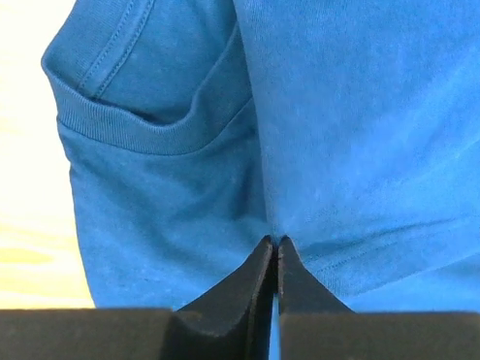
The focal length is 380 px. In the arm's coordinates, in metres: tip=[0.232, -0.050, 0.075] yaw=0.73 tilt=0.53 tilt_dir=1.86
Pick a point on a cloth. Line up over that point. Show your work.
Cloth: pixel (366, 134)
Where the gripper would land: (259, 207)
Offset right in the picture: about 0.053 m
Offset up in the picture: about 0.032 m
Picture right, in the arm's axes = (cos(yaw), sin(yaw)) = (cos(0.73), sin(0.73)) = (0.745, 0.667)
Picture up, in the arm's axes = (-sin(yaw), cos(yaw)) = (-0.667, 0.745)
Move = offset right * picture right + offset up * picture up = 0.053 * (0.745, 0.667) + 0.032 * (-0.667, 0.745) = (0.018, 0.059) m
New position = tip + move = (0.232, -0.050) + (0.018, 0.059) = (0.250, 0.009) m
Distance to move = sqrt(0.018^2 + 0.059^2) = 0.062 m
Already lined up (within 0.02 m)? 0.062 >= 0.02, so no
